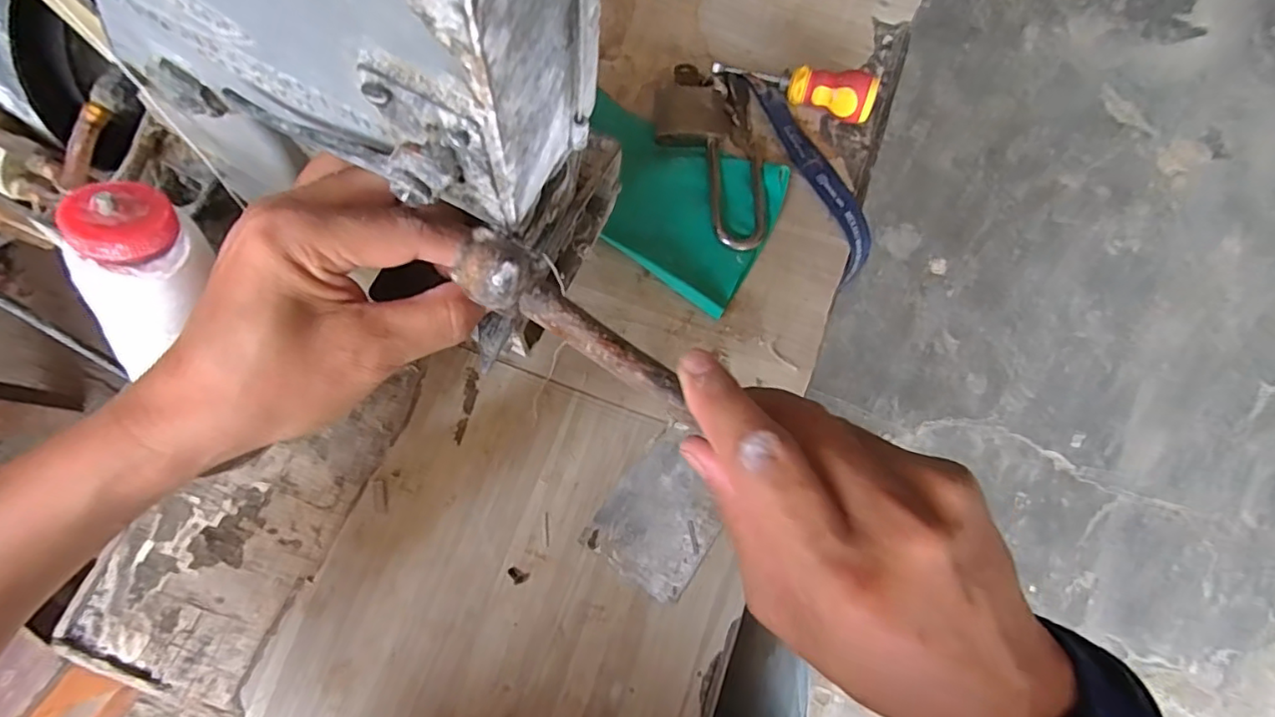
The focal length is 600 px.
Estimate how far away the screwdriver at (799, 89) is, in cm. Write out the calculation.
Edge pixels: (712, 71), (880, 83)
Real size parallel to the image plane ≈ 12.5 cm
Size in the image = √((880 − 712)² + (83 − 71)²) = 168 px
Distance = focal length × real size / size in the image = 600 × 12.5 / 168 = 44.6 cm
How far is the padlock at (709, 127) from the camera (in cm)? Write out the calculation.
Edge pixels: (688, 63), (735, 251)
Real size parallel to the image plane ≈ 14.1 cm
Size in the image = √((735 − 688)² + (251 − 63)²) = 194 px
Distance = focal length × real size / size in the image = 600 × 14.1 / 194 = 43.6 cm
